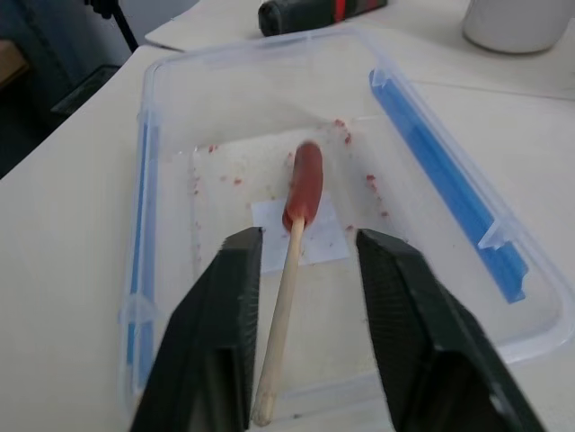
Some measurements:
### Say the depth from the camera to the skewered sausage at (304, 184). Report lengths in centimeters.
18.7

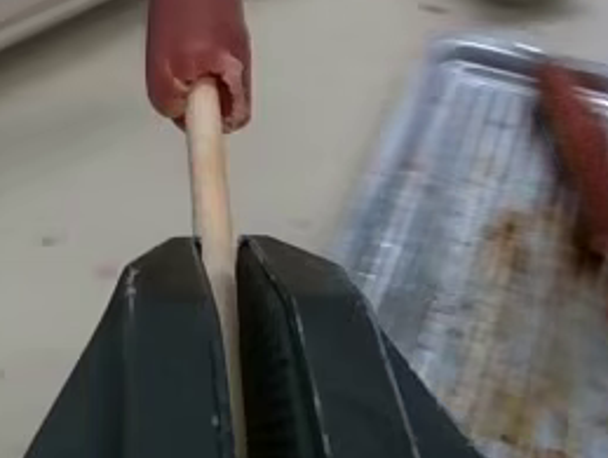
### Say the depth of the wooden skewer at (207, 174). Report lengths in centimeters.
10.9

